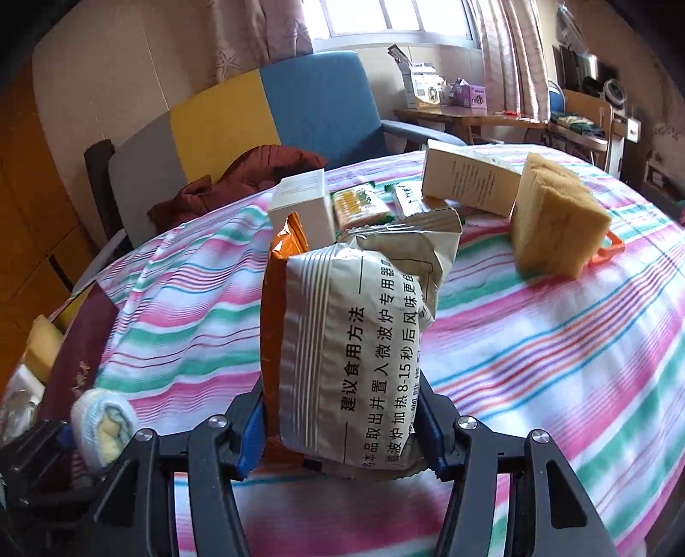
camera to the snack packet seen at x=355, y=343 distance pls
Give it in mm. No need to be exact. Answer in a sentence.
It's 76 millimetres away.
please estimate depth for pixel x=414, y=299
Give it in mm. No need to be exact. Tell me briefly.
Around 79 millimetres.
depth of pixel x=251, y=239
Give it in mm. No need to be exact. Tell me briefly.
Maybe 272 millimetres.
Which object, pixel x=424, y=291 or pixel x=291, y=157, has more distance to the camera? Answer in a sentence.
Pixel x=291, y=157 is deeper.
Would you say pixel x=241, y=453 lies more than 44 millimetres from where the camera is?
Yes.
